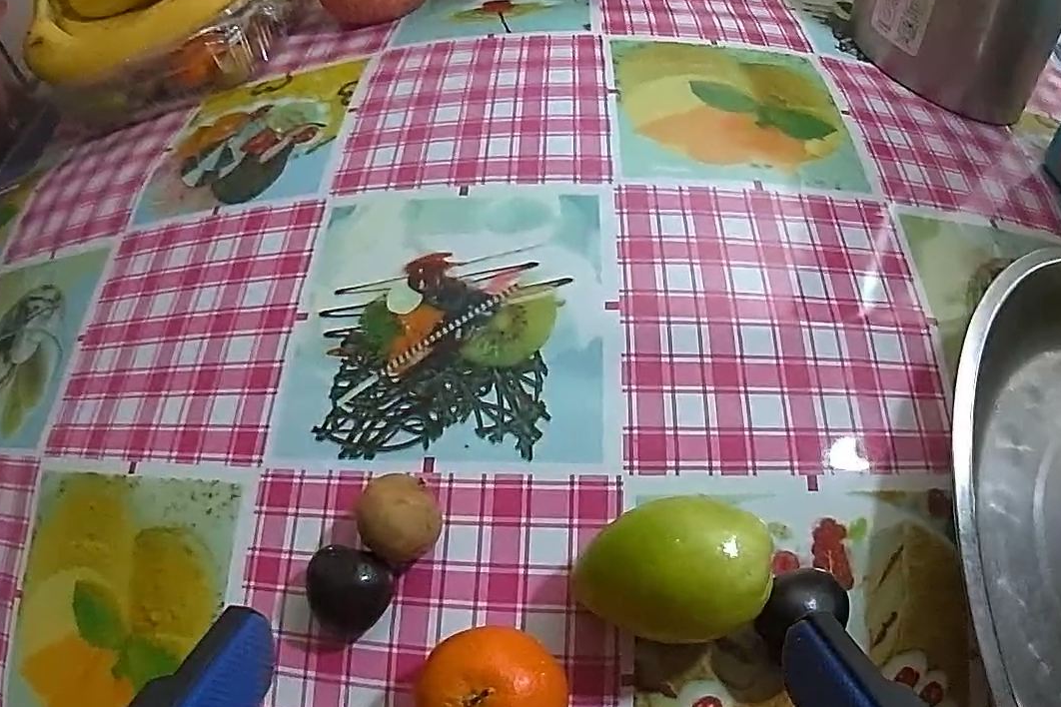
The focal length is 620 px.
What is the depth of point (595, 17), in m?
0.287
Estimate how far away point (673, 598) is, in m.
0.139
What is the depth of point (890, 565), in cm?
16.4
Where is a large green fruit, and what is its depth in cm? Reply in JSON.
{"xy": [681, 568], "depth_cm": 13.9}
